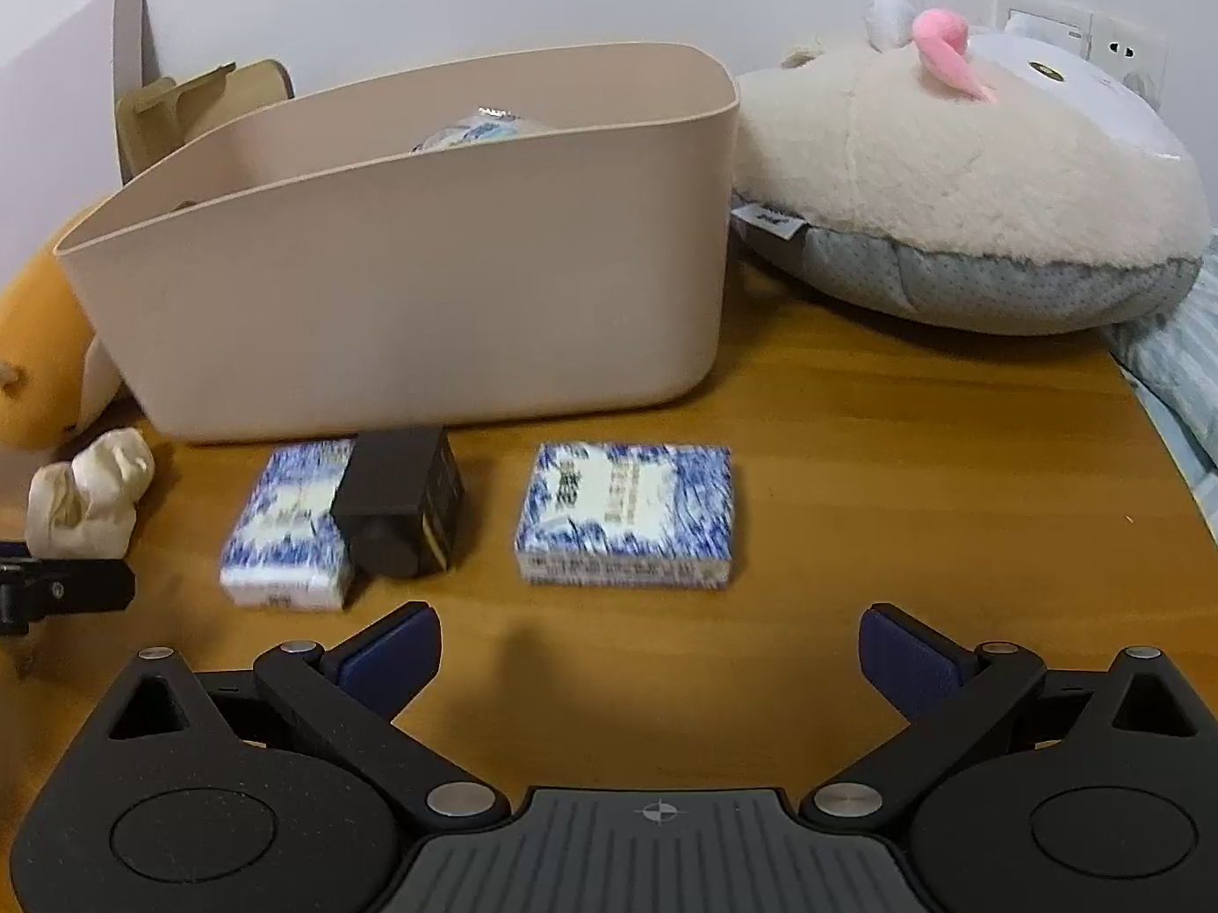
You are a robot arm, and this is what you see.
<question>Measuring horizontal pixel position from the image's left edge, is the blue-and-white tissue pack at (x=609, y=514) farther from that edge than the cream plush toy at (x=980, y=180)?</question>
<answer>No</answer>
<question>With the camera turned upside down around its lens axis, which side of the cream plush toy would the blue-and-white tissue pack be on, right or left?</question>
<answer>Right</answer>
<question>Of two statements, 'the beige container at (x=336, y=279) is left of the centre' and 'the beige container at (x=336, y=279) is right of the centre', which is true, the second or the first?</question>
<answer>The first</answer>
<question>A horizontal line sweeps down the photo from the top edge. Which of the blue-and-white tissue pack or the cream plush toy does it touch first?</question>
<answer>The cream plush toy</answer>
<question>To get rid of the part of the beige container at (x=336, y=279) with a single half-width crop, which side should I cut away, right or left?</question>
<answer>Left</answer>
